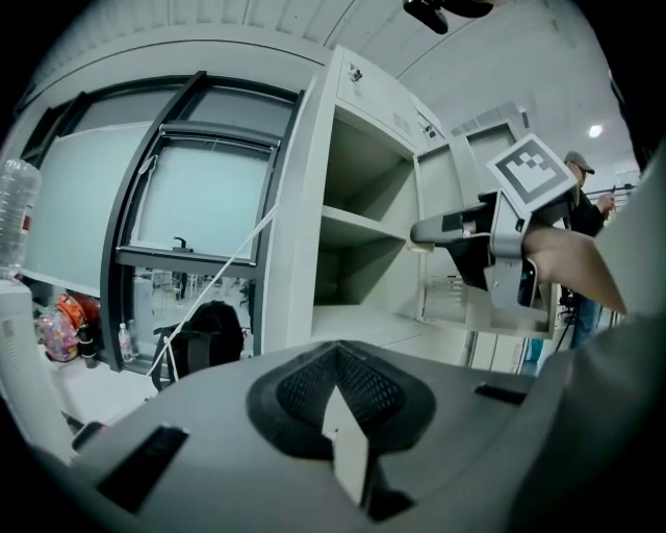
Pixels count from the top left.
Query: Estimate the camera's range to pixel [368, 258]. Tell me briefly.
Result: The camera is separated from pixel [368, 258] by 51.4 cm.
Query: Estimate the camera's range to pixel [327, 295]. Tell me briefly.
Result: The camera is separated from pixel [327, 295] by 65.6 cm.
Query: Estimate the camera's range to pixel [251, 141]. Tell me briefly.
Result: The camera is separated from pixel [251, 141] by 78.1 cm.
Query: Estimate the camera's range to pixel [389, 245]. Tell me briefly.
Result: The camera is separated from pixel [389, 245] by 43.4 cm.
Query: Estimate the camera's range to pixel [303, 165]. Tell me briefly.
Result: The camera is separated from pixel [303, 165] by 22.0 cm.
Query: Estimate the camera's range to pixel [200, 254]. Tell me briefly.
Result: The camera is separated from pixel [200, 254] by 68.2 cm.
